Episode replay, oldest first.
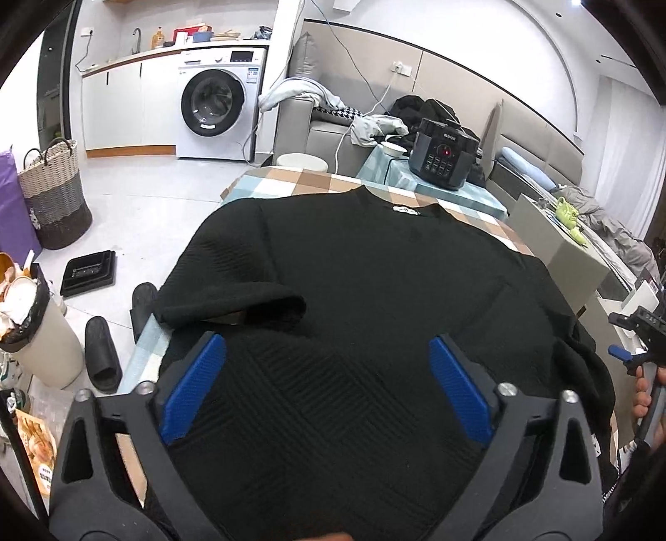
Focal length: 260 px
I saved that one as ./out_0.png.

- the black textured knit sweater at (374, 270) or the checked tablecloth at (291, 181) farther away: The checked tablecloth.
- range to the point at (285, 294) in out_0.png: 0.246 m.
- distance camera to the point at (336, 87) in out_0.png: 1.971 m.
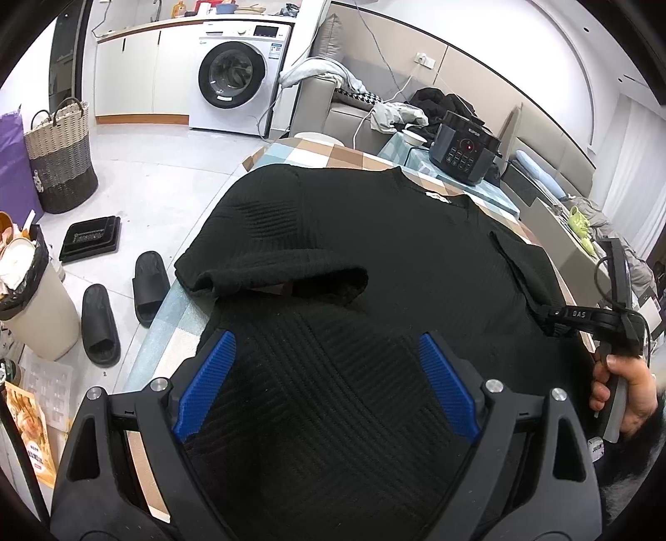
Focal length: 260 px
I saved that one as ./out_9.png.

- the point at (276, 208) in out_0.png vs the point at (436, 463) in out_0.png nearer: The point at (436, 463) in out_0.png.
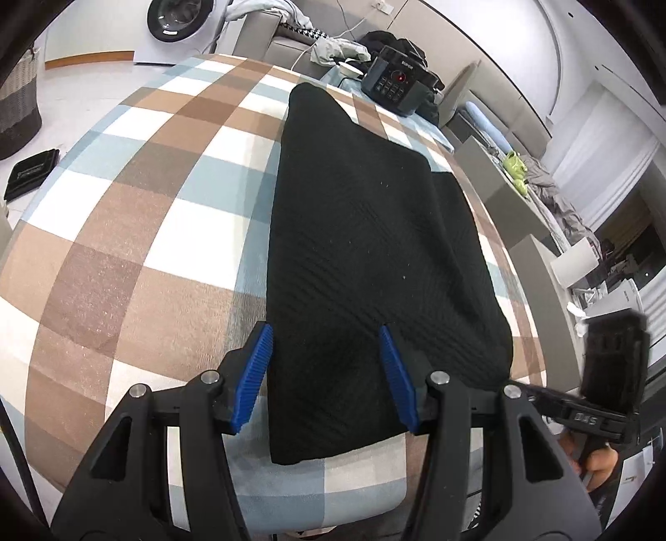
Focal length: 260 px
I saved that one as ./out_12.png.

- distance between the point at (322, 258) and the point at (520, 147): 4.406 m.
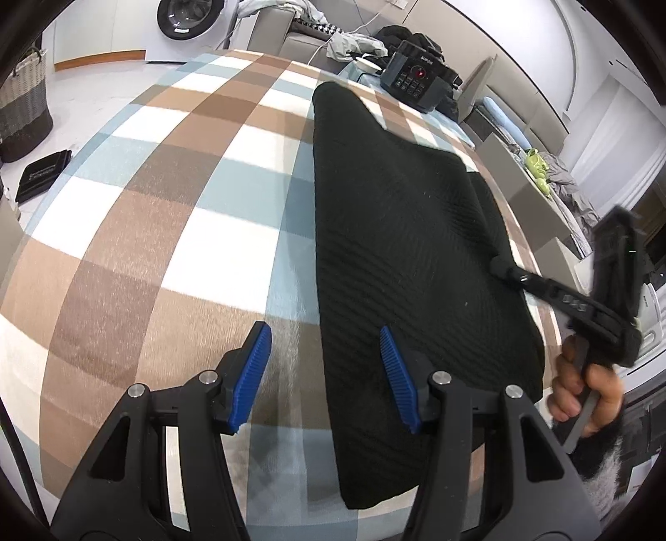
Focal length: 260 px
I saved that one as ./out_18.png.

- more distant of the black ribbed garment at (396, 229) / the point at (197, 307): The black ribbed garment at (396, 229).
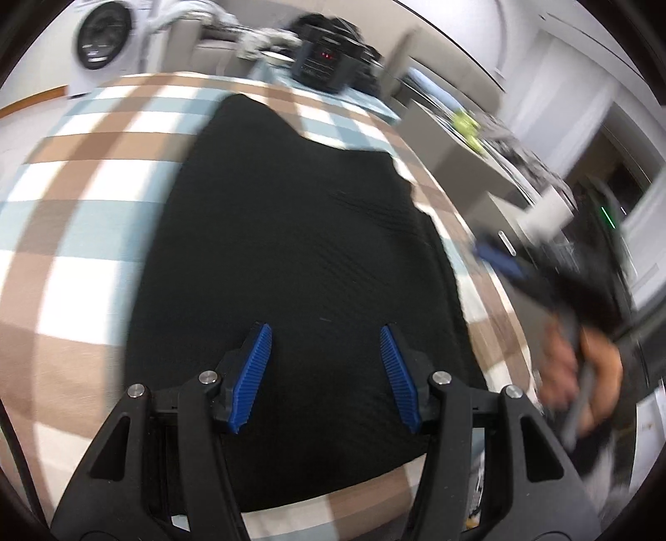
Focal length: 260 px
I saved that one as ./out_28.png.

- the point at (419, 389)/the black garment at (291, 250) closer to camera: The point at (419, 389).
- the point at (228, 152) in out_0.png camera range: 1.793 m.
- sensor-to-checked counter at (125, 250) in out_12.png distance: 0.139 m.
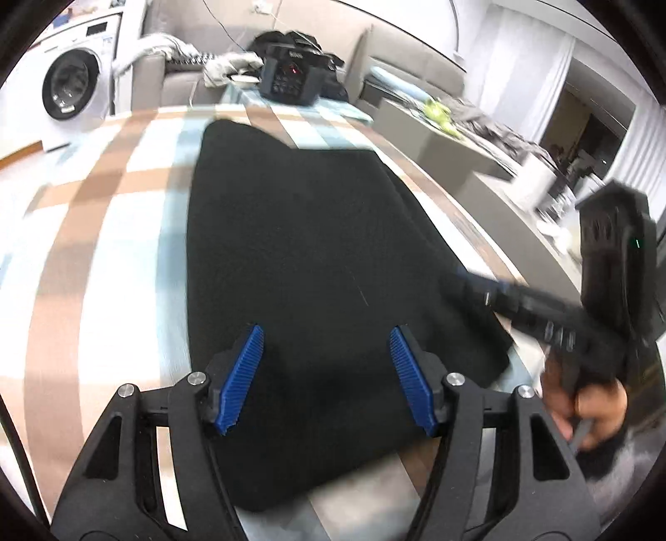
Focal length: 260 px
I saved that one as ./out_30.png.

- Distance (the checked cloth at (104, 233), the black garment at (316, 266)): 0.210 m.
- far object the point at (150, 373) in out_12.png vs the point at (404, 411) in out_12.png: The point at (150, 373) in out_12.png.
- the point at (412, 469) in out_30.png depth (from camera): 0.131 m.
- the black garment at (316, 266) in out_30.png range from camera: 0.200 m.
